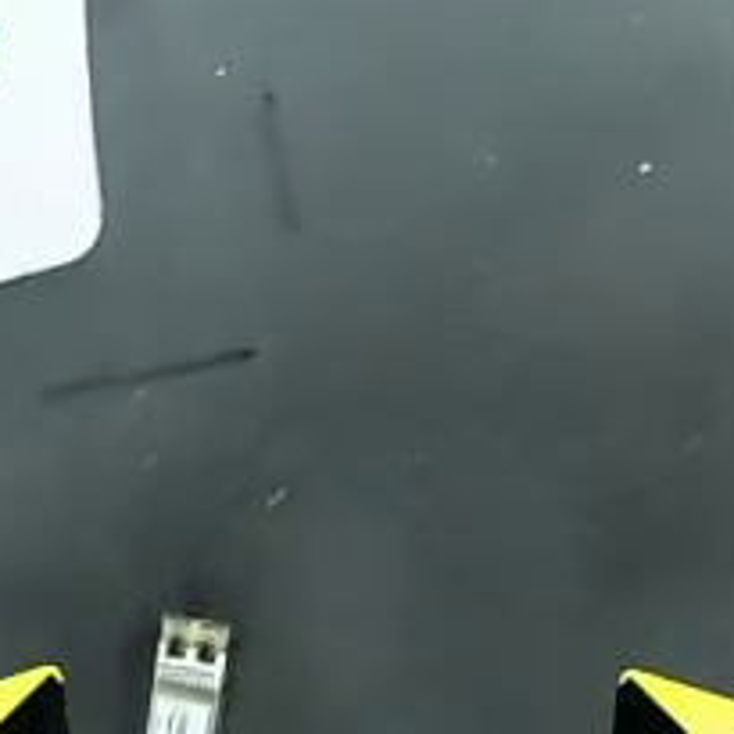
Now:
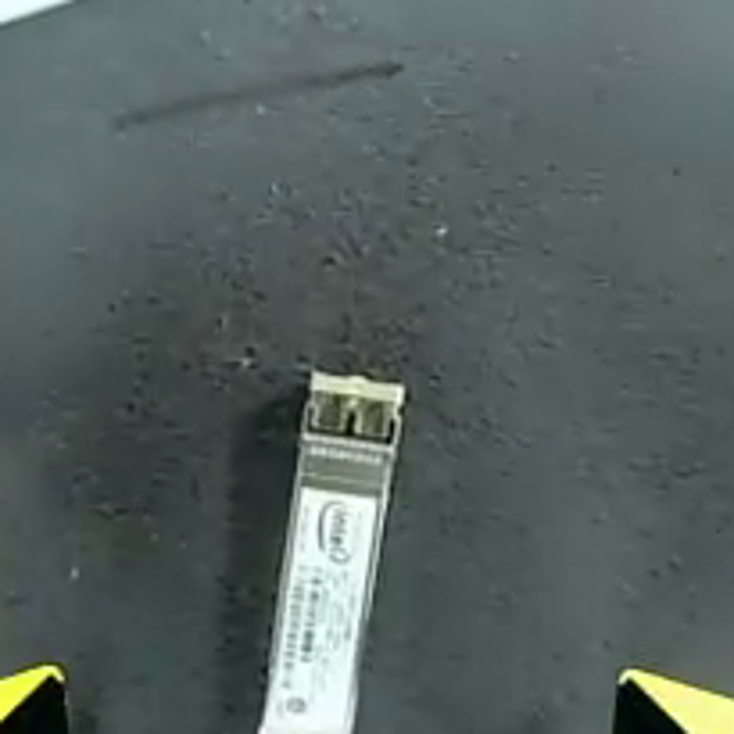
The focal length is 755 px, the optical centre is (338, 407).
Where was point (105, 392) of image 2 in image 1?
[31, 610]
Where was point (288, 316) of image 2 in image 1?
[160, 563]
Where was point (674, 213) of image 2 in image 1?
[489, 469]
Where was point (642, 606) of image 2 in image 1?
out of view
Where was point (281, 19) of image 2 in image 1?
[165, 305]
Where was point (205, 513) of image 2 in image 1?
[100, 703]
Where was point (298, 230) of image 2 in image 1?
[170, 495]
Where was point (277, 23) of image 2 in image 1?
[162, 309]
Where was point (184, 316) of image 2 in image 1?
[86, 559]
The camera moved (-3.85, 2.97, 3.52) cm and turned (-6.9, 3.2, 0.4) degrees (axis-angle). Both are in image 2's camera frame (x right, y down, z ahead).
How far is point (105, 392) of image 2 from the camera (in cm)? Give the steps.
Match in image 1: (31, 610)
Lens distortion: too large to triangulate
Depth ≈ 11.9 cm
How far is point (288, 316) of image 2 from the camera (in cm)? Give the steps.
Match in image 1: (160, 563)
Lens distortion: small
Corrected for the turn = (160, 563) rotated by (6.9, -3.2, -0.4) degrees = (119, 473)
Shift in x = 119 - 288 = -169 px
Pixels from centre = 119 - 338 = -219 px
Depth = (focal length * move right - pixels from centre * move ahead) / shift = (755 * (-3.85) - (-219) * 3.52) / (-169) = (-2906.75 - (-770.88)) / (-169) = -2135.87 / (-169) = 12.6 cm
